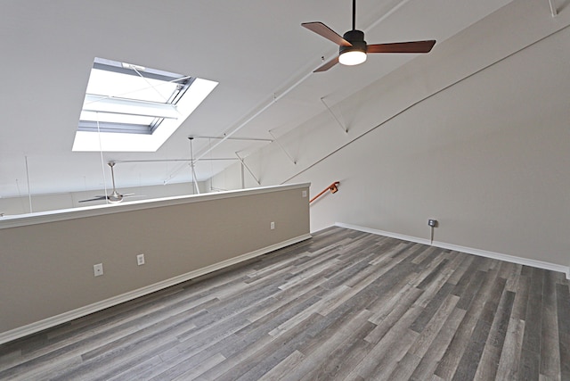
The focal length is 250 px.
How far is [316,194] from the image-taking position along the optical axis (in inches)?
236

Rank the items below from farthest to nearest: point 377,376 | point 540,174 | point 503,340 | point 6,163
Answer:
1. point 6,163
2. point 540,174
3. point 503,340
4. point 377,376

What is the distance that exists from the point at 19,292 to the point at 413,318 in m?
3.44

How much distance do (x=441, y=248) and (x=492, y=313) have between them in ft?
5.85

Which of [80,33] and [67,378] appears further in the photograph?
[80,33]

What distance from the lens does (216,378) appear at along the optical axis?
5.57ft

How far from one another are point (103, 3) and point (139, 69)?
5.65 feet

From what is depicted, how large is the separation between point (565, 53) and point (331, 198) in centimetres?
392

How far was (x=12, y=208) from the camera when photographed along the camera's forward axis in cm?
618

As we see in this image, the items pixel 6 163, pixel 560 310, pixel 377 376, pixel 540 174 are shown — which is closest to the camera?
pixel 377 376

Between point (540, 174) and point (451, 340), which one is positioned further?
point (540, 174)

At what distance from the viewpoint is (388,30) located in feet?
10.6

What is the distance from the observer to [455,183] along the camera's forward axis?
394cm

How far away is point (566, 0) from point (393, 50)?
265 centimetres

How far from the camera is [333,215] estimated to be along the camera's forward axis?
18.5 ft

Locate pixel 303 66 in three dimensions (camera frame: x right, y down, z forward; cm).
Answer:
(26, -179, 368)

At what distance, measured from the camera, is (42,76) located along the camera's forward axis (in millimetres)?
2641

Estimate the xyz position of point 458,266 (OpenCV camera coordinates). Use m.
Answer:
(2.31, 1.01, 3.40)

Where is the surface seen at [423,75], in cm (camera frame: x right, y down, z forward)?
(223, -185, 410)

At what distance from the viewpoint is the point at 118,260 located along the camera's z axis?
2.63 meters

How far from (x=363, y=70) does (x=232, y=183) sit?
553 cm

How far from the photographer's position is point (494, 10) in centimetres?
333
